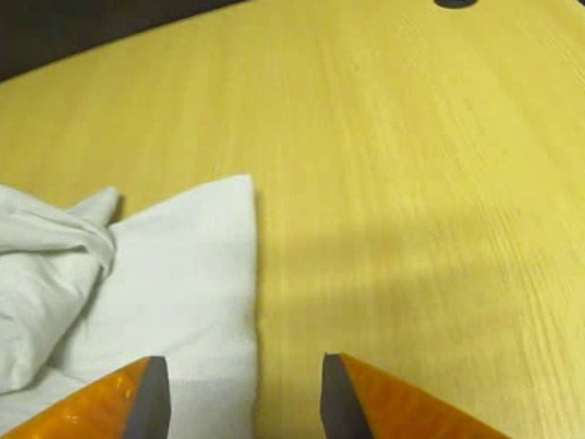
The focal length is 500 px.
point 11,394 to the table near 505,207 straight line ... 37.7 centimetres
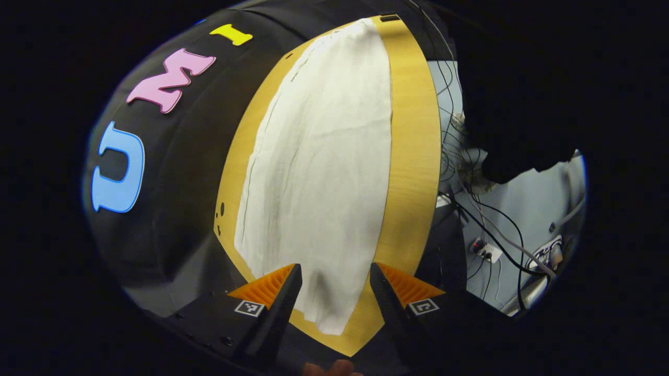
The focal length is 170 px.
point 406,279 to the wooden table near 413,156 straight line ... 12.8 centimetres
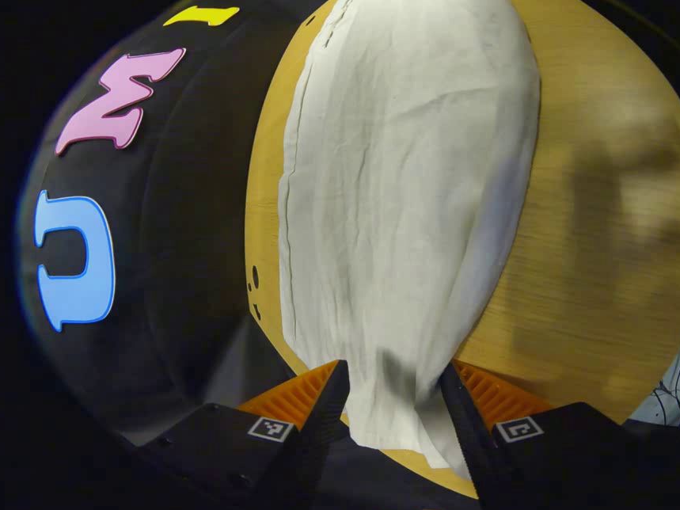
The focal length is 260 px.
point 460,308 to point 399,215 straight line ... 7.7 centimetres
